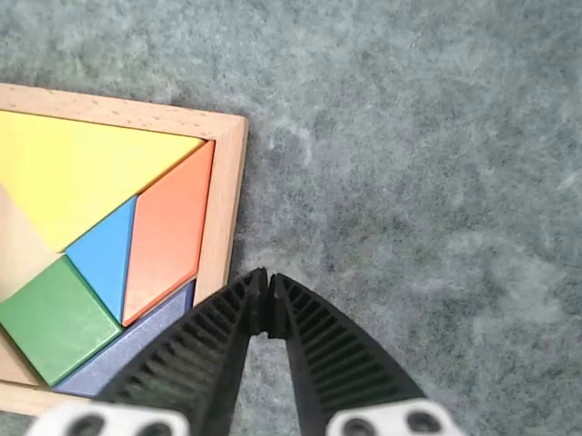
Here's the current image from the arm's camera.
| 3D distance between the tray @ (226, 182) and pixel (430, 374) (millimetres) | 105 |
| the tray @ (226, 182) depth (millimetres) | 148 |
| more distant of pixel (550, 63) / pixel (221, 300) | pixel (550, 63) |
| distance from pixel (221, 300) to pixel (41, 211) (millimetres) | 85 |
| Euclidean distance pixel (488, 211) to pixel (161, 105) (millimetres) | 126 |
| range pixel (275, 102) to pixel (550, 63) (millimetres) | 102 |
